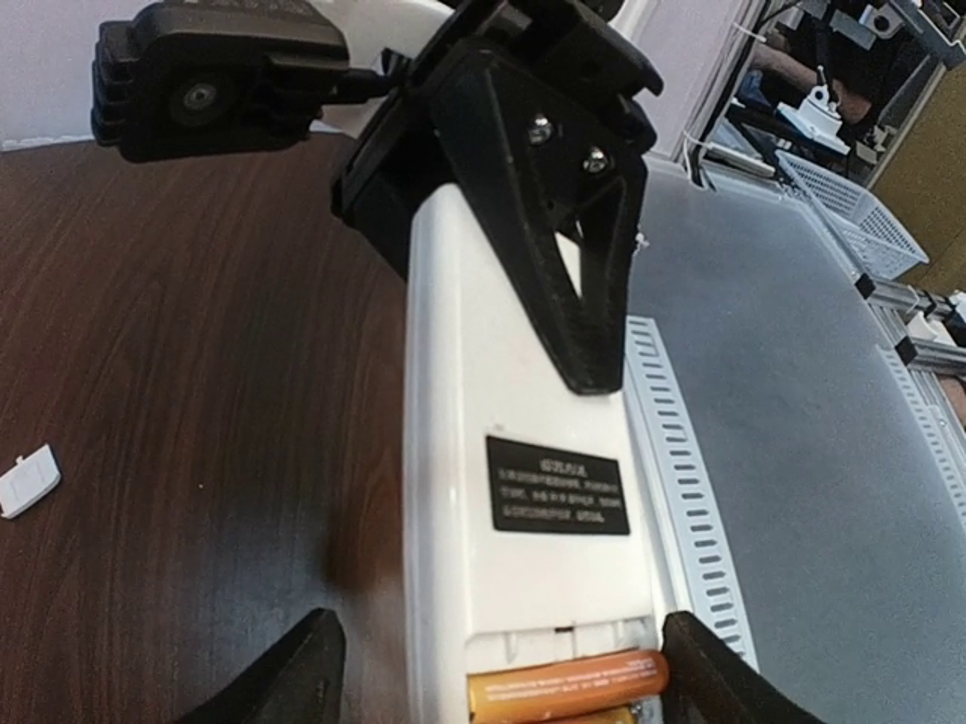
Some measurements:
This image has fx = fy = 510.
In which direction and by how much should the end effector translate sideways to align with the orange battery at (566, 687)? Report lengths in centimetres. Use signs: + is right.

1.1

